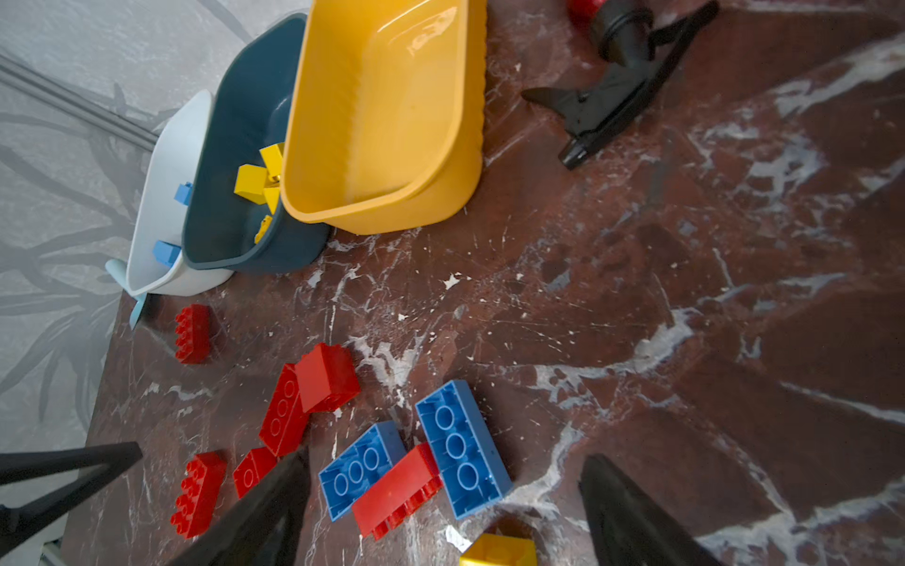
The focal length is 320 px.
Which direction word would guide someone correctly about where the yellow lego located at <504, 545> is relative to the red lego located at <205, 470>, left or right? right
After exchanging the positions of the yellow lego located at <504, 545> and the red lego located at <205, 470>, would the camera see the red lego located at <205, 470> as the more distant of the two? no
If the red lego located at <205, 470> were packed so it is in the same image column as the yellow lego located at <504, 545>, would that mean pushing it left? no
